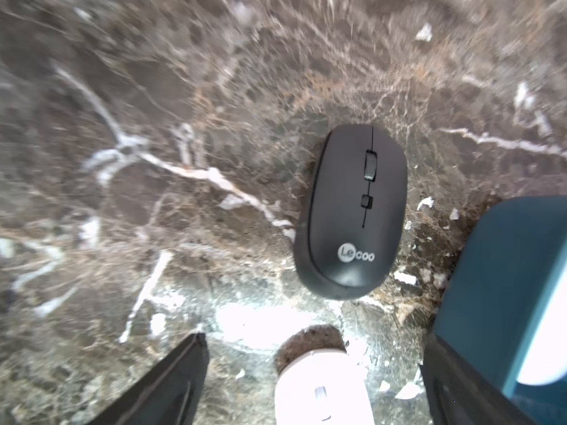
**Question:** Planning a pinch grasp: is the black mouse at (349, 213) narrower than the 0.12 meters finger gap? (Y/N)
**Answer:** Y.

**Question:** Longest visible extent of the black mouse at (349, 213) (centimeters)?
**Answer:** 9.5 centimeters.

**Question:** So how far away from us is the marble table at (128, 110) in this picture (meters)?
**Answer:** 0.124 meters.

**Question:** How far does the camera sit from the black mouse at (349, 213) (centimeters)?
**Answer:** 12.3 centimeters.

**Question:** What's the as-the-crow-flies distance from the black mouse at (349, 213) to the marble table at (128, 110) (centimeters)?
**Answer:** 12.6 centimeters.

